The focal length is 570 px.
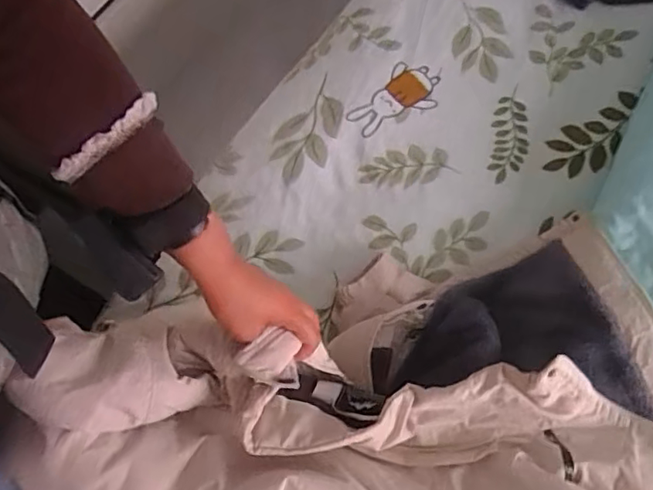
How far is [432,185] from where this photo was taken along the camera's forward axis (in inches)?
31.52

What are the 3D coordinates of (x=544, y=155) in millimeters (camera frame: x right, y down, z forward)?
(318, -129, 819)

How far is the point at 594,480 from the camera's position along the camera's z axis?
0.50 m

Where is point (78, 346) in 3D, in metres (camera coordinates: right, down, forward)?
(-0.202, 0.084, 0.486)

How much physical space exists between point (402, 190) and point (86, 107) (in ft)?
1.62

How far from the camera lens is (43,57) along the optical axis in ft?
1.16

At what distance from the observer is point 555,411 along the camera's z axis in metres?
0.54

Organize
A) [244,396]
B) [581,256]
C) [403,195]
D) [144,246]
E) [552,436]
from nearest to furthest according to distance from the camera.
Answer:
[144,246], [244,396], [552,436], [581,256], [403,195]

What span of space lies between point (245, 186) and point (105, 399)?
0.42m

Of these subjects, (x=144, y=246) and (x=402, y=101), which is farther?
(x=402, y=101)

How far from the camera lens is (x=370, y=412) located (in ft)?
1.77

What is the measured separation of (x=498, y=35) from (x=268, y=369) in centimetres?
66.5

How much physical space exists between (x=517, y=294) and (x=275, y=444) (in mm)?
357

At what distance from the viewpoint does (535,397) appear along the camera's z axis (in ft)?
1.74

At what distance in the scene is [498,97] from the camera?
2.781 ft

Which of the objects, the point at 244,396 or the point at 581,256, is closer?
the point at 244,396

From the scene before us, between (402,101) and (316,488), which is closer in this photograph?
(316,488)

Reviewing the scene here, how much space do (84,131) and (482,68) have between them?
64.1 centimetres

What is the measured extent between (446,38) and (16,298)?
0.73 meters

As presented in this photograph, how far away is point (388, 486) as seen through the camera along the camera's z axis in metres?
0.50

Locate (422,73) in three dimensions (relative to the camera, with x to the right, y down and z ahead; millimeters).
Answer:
(144, -250, 855)

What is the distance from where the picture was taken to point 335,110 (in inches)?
32.87

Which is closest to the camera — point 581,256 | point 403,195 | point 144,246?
point 144,246
